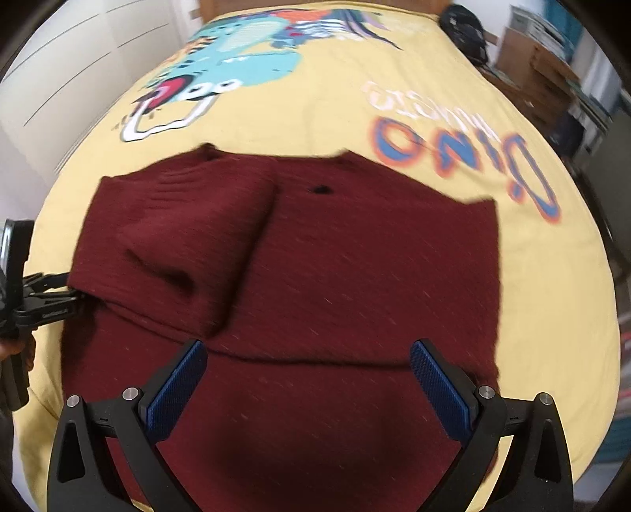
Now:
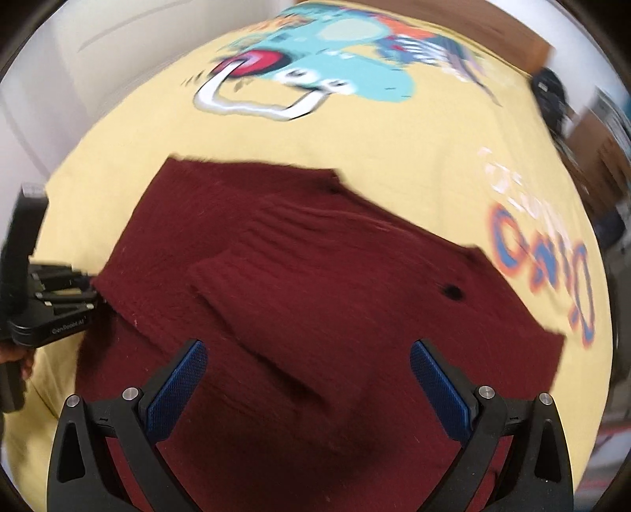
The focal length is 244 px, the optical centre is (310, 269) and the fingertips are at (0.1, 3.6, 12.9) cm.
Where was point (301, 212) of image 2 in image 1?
[185, 177]
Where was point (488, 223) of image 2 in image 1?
[370, 134]
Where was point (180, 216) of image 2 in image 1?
[113, 212]
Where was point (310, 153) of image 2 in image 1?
[200, 140]
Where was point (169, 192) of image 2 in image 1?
[104, 201]
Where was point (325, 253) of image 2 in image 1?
[198, 190]
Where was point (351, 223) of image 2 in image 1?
[214, 166]
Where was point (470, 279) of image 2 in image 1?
[343, 177]
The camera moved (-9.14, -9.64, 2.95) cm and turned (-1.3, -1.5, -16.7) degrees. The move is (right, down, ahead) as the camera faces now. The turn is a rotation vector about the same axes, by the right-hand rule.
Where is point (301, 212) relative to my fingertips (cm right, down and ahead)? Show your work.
Match in image 1: (185, 177)
Lens distortion: too large to triangulate
Depth ≈ 20.5 cm
Right of the camera = (x − centre x) × depth / focal length = (301 − 310) × 20.5 / 244 = -0.8 cm
Down from the camera = (y − centre y) × depth / focal length = (212 − 269) × 20.5 / 244 = -4.8 cm
From the fingertips = (right, down, depth) − fingertips = (-0.8, -4.8, 20.5) − (0.1, 3.6, 12.9) = (-0.9, -8.4, 7.6) cm
Between the fingers? no
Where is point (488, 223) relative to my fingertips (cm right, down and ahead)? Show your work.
Match in image 1: (370, 134)
Lens distortion: too large to triangulate
Depth ≈ 24.3 cm
Right of the camera ≈ 22.4 cm
Down from the camera ≈ -5.9 cm
From the fingertips = (right, down, depth) − fingertips = (22.4, -5.9, 24.3) − (0.1, 3.6, 12.9) = (22.3, -9.5, 11.4) cm
Between the fingers? no
